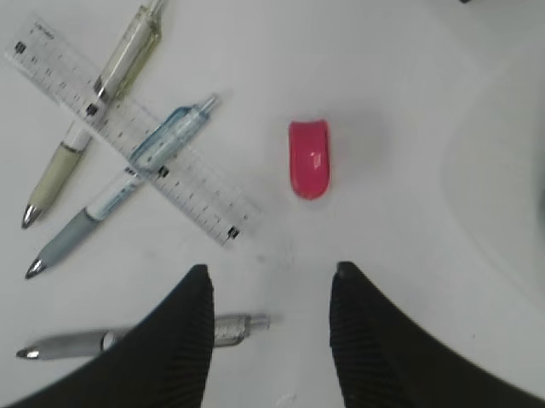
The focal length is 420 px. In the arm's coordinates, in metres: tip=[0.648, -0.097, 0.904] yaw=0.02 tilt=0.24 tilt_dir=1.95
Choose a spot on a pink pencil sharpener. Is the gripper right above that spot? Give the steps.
Pink pencil sharpener: at (309, 159)
Where the gripper would land: (284, 192)
Gap right in the image ≈ 0.012 m
Gap up in the image ≈ 0.024 m
Image right, in the arm's axes = (cos(yaw), sin(yaw)) = (cos(0.02), sin(0.02)) = (1.000, 0.020)
Image up, in the arm's axes = (-sin(yaw), cos(yaw)) = (-0.020, 1.000)
Move = gap right × image right + gap up × image up = 0.012 × (1.000, 0.020) + 0.024 × (-0.020, 1.000) = (0.012, 0.024) m
New position = tip + move = (0.648, -0.097) + (0.012, 0.024) = (0.660, -0.073) m
Distance to move = √(0.012² + 0.024²) = 0.027 m
Lined up (within 0.02 m)? 0.027 ≥ 0.02, so no
